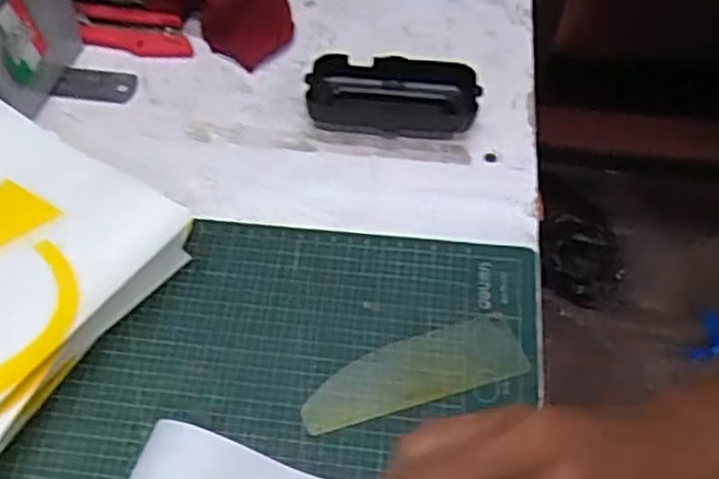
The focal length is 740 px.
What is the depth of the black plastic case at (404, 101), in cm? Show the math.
Edge pixels: (305, 83), (481, 96)
Actual size ≈ 11.8 cm
Size in pixels = √((481 − 305)² + (96 − 83)²) = 176 px
Depth = focal length × actual size / size in pixels = 740 × 11.8 / 176 = 49.6 cm
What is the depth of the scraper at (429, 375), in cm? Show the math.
Edge pixels: (301, 409), (520, 342)
Actual size ≈ 12.3 cm
Size in pixels = √((520 − 301)² + (409 − 342)²) = 229 px
Depth = focal length × actual size / size in pixels = 740 × 12.3 / 229 = 39.7 cm
